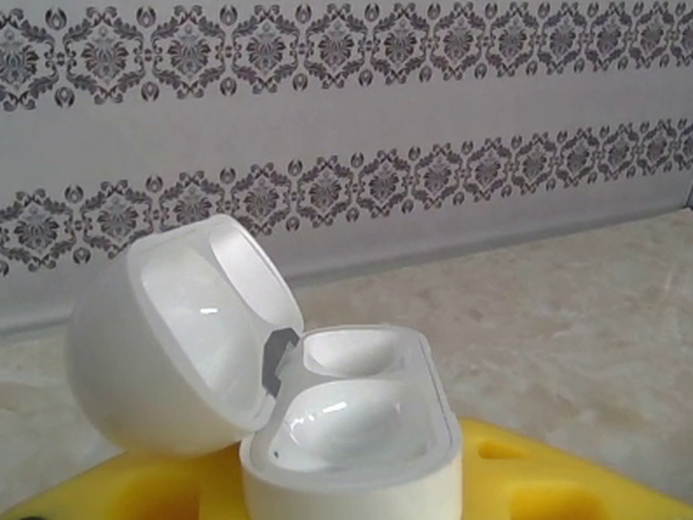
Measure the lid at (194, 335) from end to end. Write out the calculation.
Actual size: about 2.9 cm
Opposite edges: (76, 395), (288, 289)
Size in the image = sqrt((288 - 76)^2 + (395 - 289)^2) = 237 px
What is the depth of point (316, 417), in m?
0.075
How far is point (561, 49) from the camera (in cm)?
66.4
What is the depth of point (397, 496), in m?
0.061
